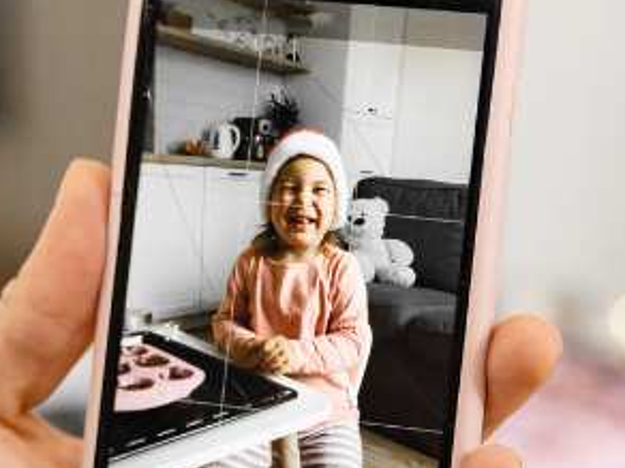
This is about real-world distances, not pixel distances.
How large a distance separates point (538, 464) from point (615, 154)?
1.53 m

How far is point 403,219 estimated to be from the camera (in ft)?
1.28

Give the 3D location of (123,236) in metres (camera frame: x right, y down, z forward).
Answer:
(-0.04, 0.00, 0.42)

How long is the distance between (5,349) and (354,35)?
0.12 meters

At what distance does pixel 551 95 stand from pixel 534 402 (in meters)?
1.37

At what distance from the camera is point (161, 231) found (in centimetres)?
41

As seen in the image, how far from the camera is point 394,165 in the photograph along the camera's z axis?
1.28 feet

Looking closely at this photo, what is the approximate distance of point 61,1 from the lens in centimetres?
262

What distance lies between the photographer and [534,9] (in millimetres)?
2209

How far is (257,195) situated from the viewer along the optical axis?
15.5 inches

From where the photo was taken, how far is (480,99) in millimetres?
394

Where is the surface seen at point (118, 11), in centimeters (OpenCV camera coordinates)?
(-5, -6, 50)

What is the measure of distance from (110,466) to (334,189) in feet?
0.29

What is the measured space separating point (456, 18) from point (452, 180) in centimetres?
3

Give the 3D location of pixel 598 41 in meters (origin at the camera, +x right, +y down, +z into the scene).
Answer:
(0.32, -0.22, 2.20)

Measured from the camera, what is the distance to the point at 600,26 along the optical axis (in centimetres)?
219

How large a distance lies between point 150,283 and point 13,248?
146 mm

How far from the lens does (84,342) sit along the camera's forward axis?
17.7 inches
